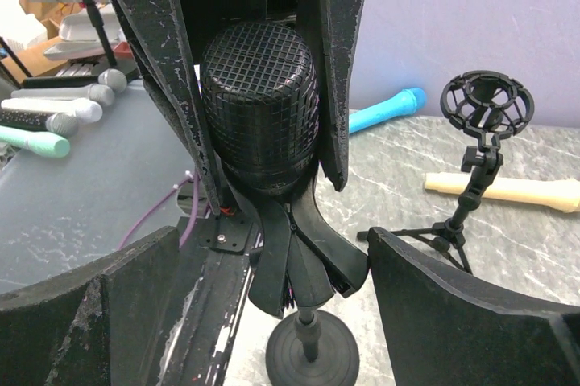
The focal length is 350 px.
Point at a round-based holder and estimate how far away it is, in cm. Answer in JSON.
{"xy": [332, 370], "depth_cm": 40.8}
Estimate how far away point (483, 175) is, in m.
0.353
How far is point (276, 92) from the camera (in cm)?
10.7
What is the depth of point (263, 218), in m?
0.155
